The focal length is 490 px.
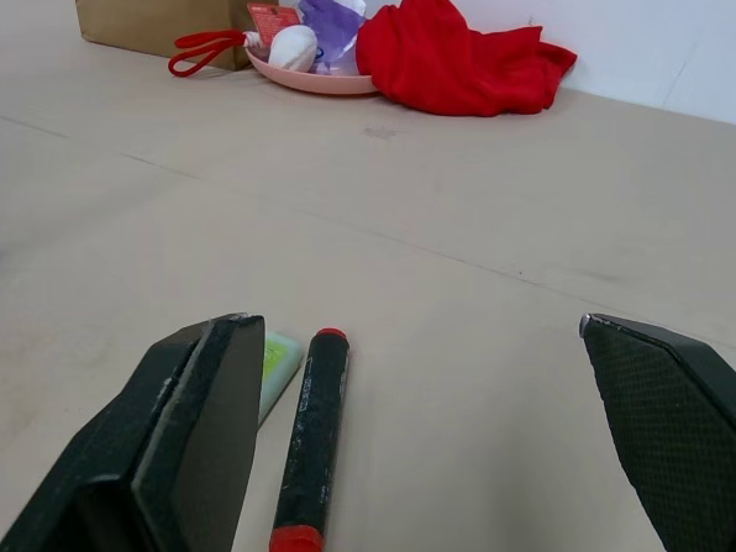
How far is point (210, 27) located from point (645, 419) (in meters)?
0.578

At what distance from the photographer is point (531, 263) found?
29.0 cm

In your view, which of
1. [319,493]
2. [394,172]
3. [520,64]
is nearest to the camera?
[319,493]

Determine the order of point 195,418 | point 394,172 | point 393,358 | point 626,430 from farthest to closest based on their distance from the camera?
1. point 394,172
2. point 393,358
3. point 626,430
4. point 195,418

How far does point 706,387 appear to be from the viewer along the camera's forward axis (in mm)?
67

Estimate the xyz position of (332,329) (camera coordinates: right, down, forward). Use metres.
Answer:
(-0.015, 0.022, 0.211)

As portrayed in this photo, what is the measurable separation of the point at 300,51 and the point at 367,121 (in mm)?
117

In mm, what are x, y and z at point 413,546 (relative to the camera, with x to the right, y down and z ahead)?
(14, 87, 156)

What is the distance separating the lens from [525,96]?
53.0 centimetres

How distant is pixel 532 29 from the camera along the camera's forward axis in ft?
1.937

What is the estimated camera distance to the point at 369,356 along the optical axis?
219 mm

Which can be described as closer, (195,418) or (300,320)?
(195,418)

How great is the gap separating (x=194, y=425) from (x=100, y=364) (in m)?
0.169

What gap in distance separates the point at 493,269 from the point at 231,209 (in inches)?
6.55

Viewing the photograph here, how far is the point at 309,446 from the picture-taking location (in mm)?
169

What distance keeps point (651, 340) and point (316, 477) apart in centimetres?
11.6

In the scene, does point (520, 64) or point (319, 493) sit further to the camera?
point (520, 64)

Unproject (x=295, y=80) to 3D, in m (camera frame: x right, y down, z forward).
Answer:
(-0.075, -0.203, 0.510)

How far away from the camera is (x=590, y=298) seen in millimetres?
265

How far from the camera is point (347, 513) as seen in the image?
16.5 centimetres

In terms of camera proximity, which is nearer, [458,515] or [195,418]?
[195,418]

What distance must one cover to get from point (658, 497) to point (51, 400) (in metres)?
0.202

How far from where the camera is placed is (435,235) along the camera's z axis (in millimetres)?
305
